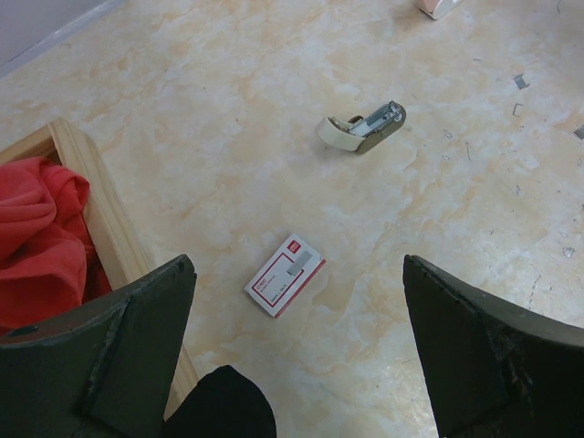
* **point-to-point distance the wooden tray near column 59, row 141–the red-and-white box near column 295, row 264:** 0.259 m
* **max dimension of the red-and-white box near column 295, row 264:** 0.067 m
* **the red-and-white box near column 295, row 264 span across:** 0.039 m
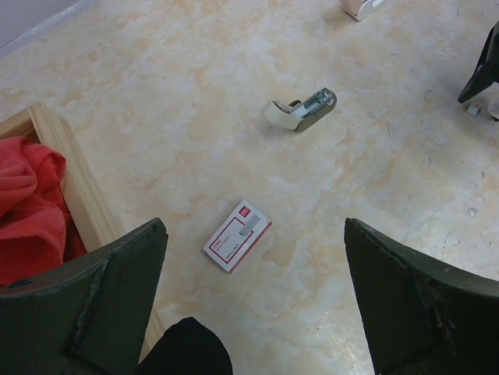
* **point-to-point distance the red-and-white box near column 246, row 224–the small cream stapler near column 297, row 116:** 0.130 m
